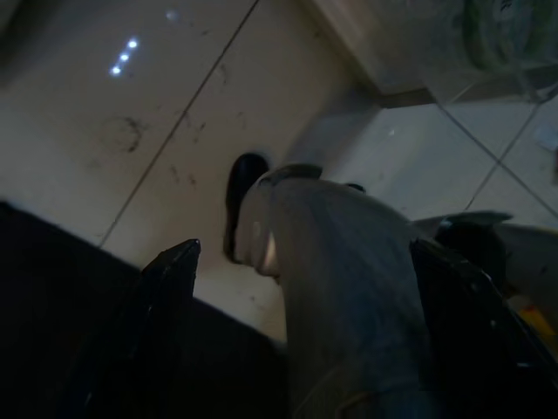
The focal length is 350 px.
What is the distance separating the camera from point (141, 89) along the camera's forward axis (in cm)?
54.2

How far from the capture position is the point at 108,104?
53.6 cm

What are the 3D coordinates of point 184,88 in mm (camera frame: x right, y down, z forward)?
(-152, -195, 557)

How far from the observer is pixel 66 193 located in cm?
55.3

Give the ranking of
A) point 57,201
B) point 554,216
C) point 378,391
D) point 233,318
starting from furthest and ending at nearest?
point 554,216 > point 233,318 > point 57,201 > point 378,391

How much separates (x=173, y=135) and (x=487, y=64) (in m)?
0.46

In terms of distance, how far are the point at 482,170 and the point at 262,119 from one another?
47.0 cm

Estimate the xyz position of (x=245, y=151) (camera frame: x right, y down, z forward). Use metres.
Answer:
(-0.058, -0.102, 0.605)

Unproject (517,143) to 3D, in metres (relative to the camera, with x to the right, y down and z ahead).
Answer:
(0.498, -0.139, 0.721)

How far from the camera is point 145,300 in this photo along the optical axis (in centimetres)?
7.7

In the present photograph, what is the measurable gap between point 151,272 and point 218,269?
565 mm

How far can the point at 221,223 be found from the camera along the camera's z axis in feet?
2.05

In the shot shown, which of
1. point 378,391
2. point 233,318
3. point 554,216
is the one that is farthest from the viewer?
point 554,216

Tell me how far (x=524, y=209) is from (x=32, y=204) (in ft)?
3.18

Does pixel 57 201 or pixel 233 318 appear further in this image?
pixel 233 318

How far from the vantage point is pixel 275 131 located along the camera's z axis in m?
0.61

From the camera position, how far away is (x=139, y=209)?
58.7 cm

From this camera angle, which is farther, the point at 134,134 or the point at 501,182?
the point at 501,182

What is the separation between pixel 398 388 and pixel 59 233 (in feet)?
2.00

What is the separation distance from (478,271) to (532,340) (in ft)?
0.06

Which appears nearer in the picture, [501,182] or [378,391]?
[378,391]

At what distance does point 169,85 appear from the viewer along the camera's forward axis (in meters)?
0.55

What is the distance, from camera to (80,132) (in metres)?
0.54
